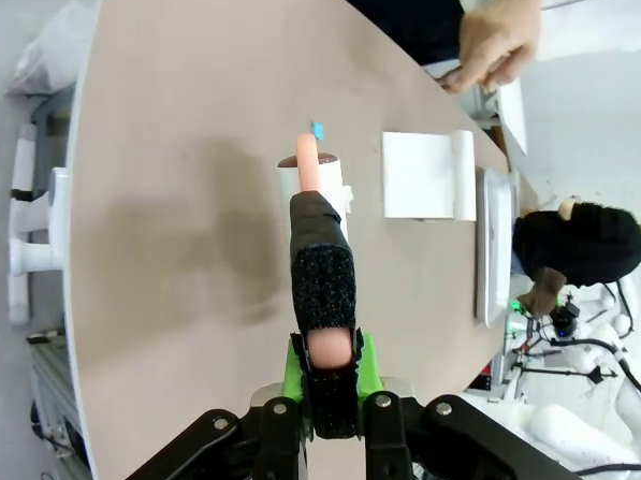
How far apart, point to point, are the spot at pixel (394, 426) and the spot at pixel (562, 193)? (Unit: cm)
416.3
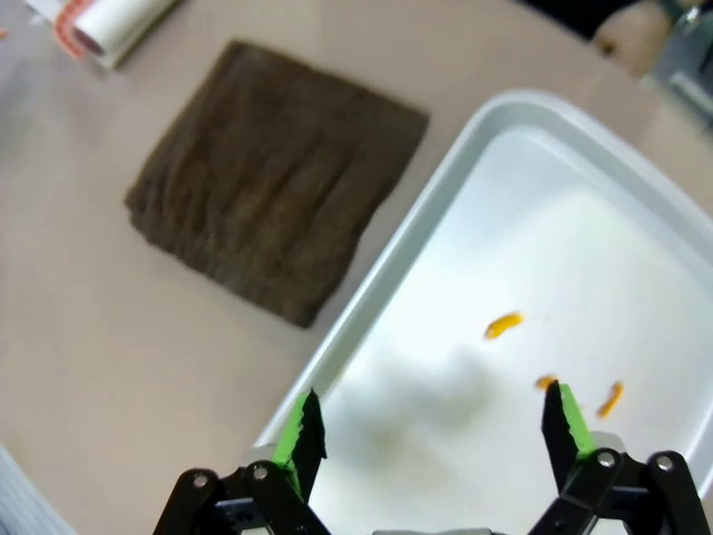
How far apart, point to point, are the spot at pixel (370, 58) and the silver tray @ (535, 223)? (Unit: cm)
16.3
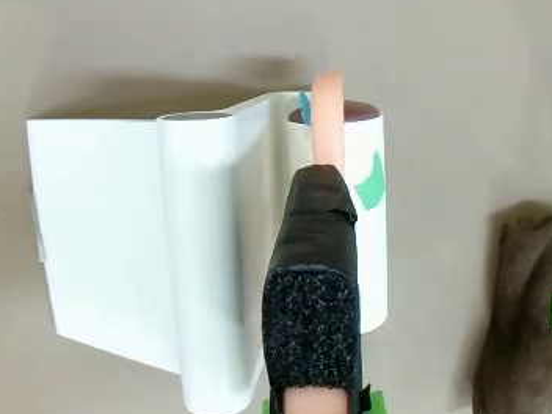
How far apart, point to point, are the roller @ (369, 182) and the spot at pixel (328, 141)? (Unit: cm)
5.8
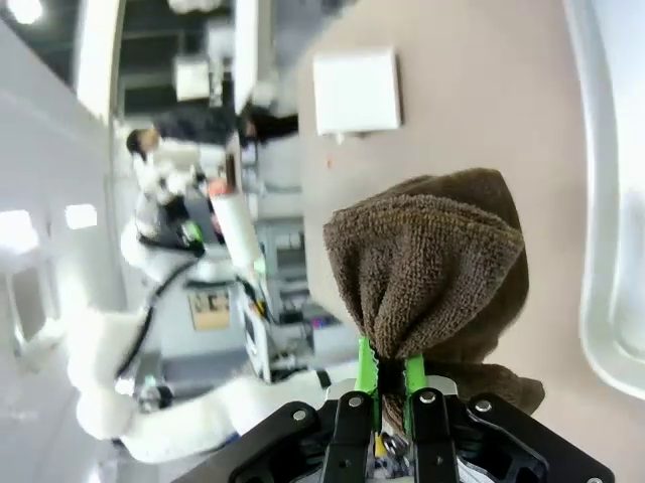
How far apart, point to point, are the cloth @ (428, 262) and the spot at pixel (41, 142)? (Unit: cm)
358.4
